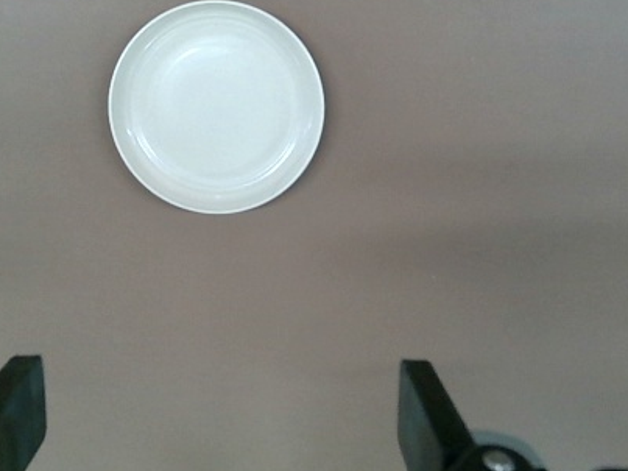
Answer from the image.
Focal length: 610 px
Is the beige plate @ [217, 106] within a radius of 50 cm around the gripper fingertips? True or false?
True
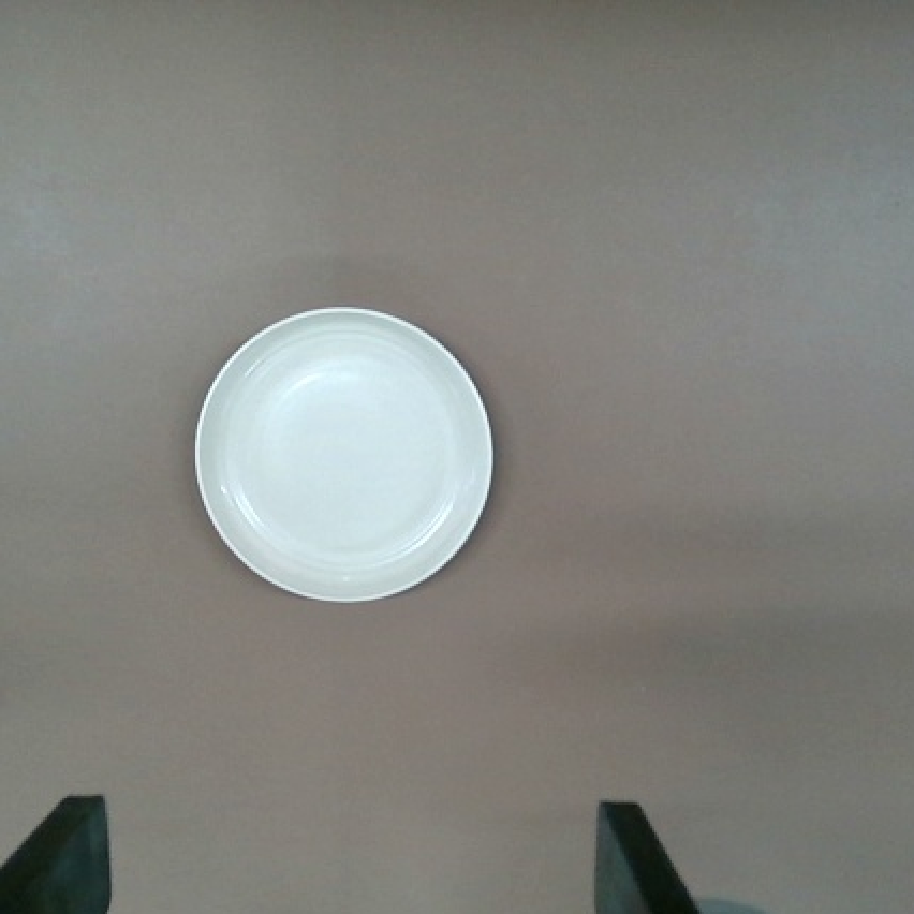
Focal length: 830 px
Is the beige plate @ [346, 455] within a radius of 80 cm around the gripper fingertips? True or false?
True
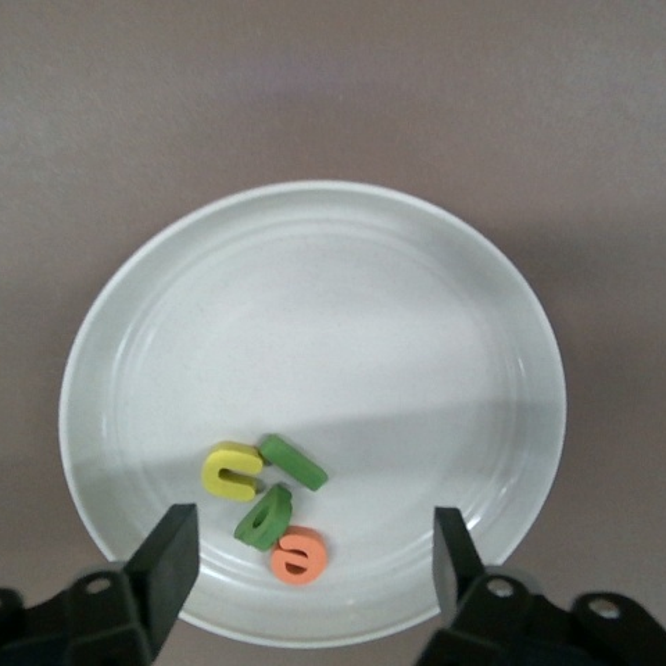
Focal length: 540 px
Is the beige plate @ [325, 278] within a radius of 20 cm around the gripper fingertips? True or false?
True
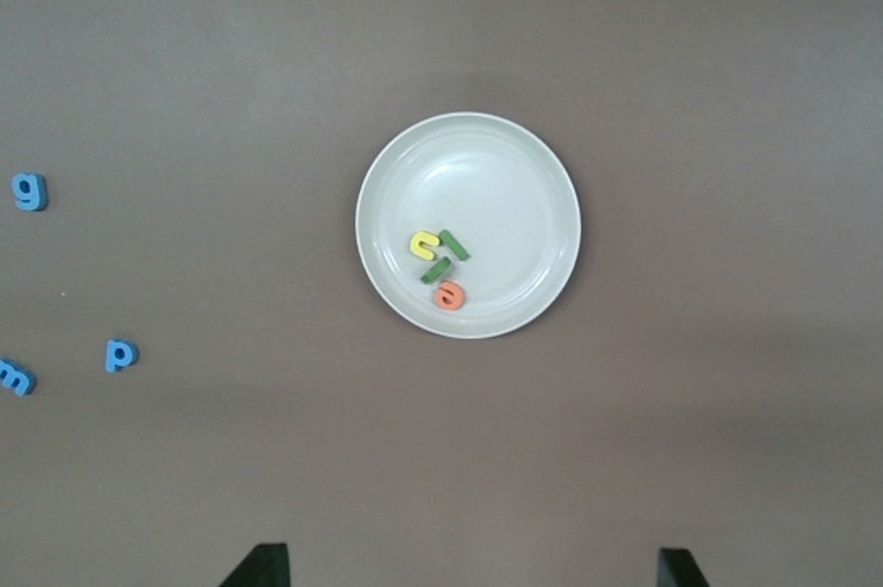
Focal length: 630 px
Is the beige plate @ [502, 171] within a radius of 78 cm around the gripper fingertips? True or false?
True
